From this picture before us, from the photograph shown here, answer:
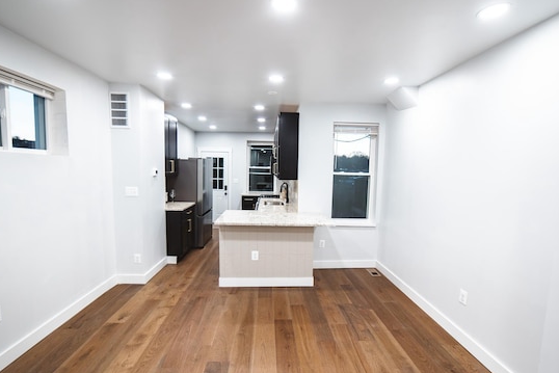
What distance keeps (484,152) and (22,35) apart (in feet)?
12.5

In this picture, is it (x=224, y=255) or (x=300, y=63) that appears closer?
(x=300, y=63)

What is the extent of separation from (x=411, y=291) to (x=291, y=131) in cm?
264

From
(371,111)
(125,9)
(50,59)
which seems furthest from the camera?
(371,111)

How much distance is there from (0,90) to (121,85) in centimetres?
131

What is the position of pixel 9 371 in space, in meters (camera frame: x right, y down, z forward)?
(-1.96, 1.35, 1.76)

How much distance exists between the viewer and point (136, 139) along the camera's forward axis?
3.22 meters

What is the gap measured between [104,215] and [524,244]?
13.0 feet

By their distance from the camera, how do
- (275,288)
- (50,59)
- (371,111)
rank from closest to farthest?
(50,59) → (275,288) → (371,111)

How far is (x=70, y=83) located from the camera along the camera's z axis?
2.55 m

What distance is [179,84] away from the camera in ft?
10.3

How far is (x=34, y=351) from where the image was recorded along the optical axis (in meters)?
1.97

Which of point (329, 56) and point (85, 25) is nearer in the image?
point (85, 25)

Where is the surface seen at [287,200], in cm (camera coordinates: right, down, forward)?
(15, 30, 549)

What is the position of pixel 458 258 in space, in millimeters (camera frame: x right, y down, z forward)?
(1651, 671, 2470)

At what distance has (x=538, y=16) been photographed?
1778 mm

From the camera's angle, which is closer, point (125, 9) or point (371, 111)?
point (125, 9)

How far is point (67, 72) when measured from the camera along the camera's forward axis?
251cm

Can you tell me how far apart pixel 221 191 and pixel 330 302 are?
15.9 feet

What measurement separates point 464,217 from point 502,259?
472 mm

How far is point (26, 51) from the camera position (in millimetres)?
2090

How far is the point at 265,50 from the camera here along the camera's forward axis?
2259mm

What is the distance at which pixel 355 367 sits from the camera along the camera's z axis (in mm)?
1968
